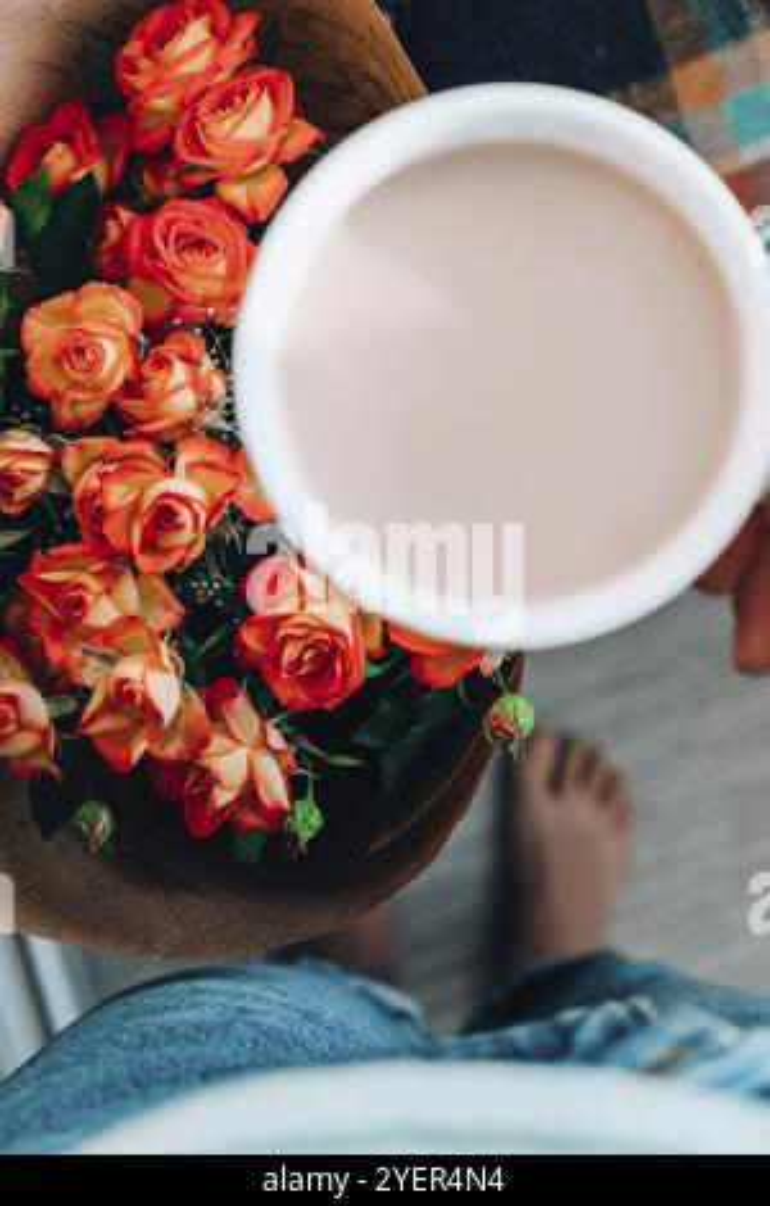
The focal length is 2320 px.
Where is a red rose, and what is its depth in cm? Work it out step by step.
Location: (245, 139)
Endpoints: (229, 203), (265, 67)
Apparent span = sqrt((265 - 229)**2 + (203 - 67)**2) = 141 px
Actual span ~ 4.8 cm
Distance = focal length * actual span / apparent span = 2320 * 4.8 / 141 = 79.0 cm
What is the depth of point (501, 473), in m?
0.75
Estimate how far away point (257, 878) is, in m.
0.85
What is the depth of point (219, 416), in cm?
78.9
